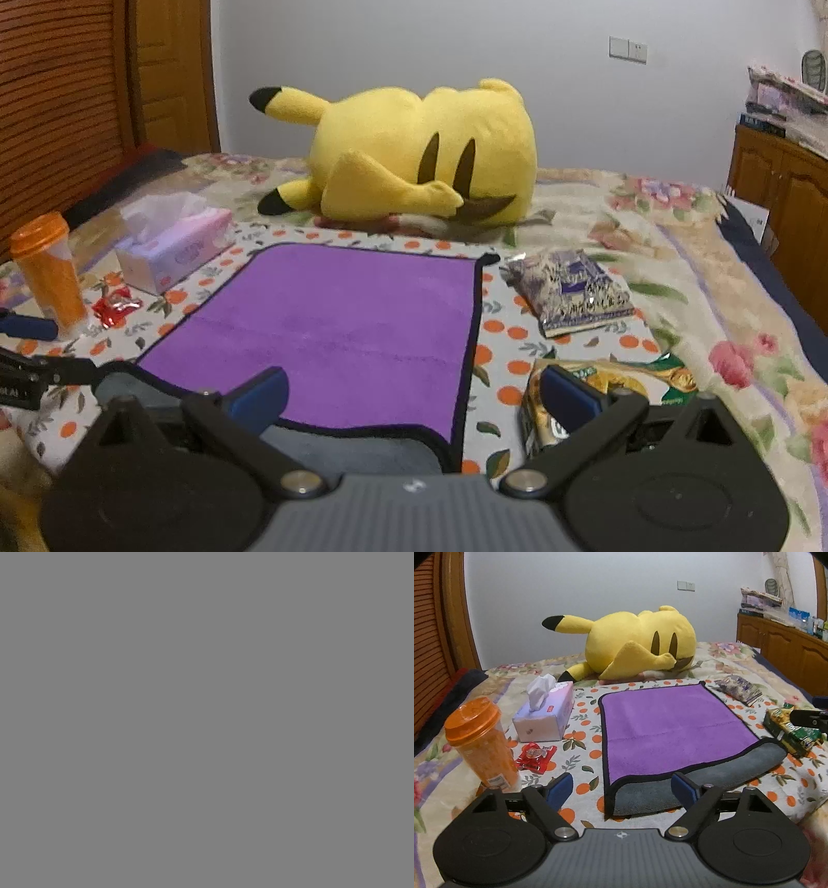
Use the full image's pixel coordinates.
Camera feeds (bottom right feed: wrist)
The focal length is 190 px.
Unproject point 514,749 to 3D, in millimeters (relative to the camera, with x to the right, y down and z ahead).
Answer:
(-209, 36, 326)

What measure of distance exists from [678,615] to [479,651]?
71.26 inches

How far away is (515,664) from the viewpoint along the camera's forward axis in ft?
2.631

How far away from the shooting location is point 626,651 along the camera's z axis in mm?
492

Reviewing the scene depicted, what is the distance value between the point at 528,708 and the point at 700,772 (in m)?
0.315

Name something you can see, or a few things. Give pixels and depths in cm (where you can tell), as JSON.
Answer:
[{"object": "tissue box", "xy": [545, 717], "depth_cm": 31.4}, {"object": "wooden cabinet", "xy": [789, 645]}, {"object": "orange bottle", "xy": [481, 743], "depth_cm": 17.7}, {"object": "yellow plush", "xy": [639, 642]}, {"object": "orange-dotted cloth", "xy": [584, 732], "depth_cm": 35.8}, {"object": "purple towel", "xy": [672, 727], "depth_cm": 35.2}]

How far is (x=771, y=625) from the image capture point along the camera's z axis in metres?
1.042

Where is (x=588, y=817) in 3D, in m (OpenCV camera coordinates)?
(-0.042, 0.107, 0.217)

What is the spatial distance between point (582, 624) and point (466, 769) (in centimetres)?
52.4

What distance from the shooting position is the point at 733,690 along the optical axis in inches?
17.61

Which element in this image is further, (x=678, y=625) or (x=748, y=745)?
(x=678, y=625)

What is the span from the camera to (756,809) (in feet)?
0.254

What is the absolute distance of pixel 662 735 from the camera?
1.095ft

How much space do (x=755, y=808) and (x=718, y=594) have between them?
200.6cm

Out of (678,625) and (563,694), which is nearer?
(563,694)

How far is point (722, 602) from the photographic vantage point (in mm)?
1369

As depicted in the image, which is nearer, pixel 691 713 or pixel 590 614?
pixel 691 713

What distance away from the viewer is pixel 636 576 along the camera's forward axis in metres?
1.217
